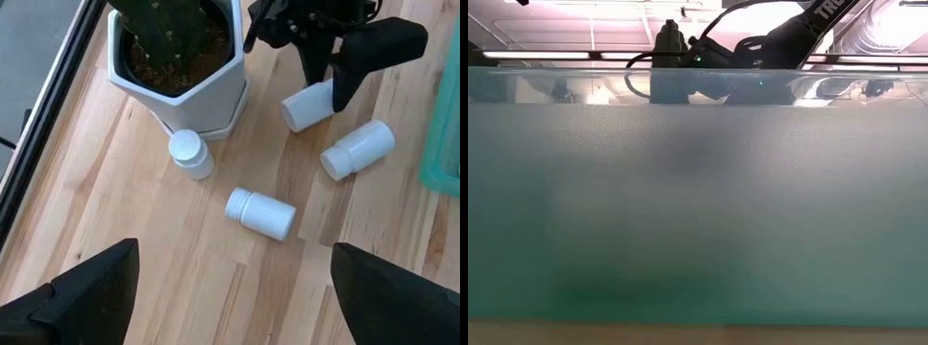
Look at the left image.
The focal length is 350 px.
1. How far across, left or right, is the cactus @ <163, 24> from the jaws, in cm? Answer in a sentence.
To be in line with the cactus @ <163, 24>, the fingertips should slide 5 centimeters to the left.
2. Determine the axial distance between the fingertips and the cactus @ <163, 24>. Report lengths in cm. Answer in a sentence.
For the fingertips to be even with the cactus @ <163, 24>, the arm must advance 21 centimeters.
